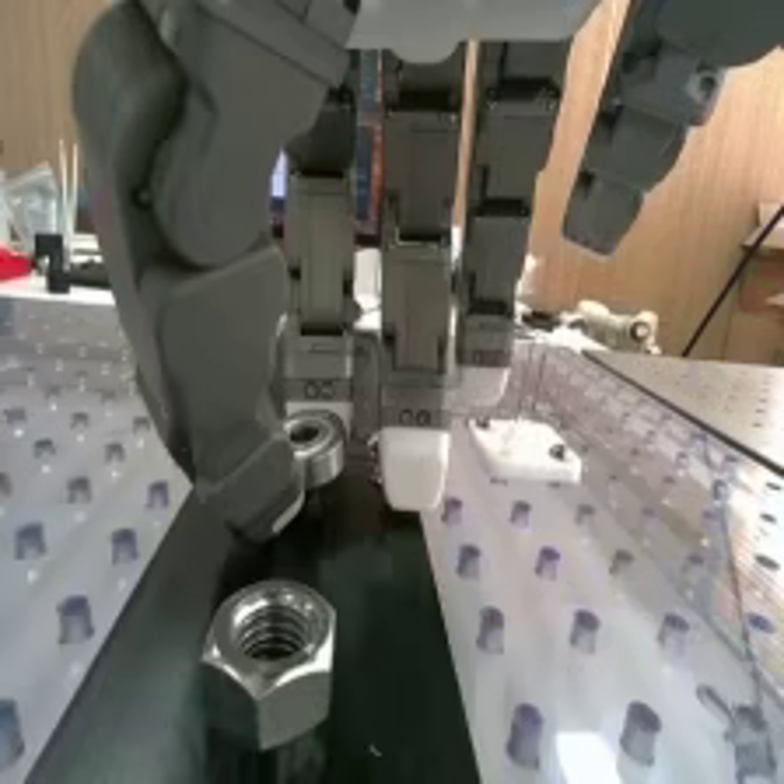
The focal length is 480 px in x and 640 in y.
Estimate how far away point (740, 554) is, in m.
0.158
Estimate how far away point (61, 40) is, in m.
2.395
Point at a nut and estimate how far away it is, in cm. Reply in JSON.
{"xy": [267, 649], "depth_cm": 7.8}
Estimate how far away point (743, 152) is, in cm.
270.1
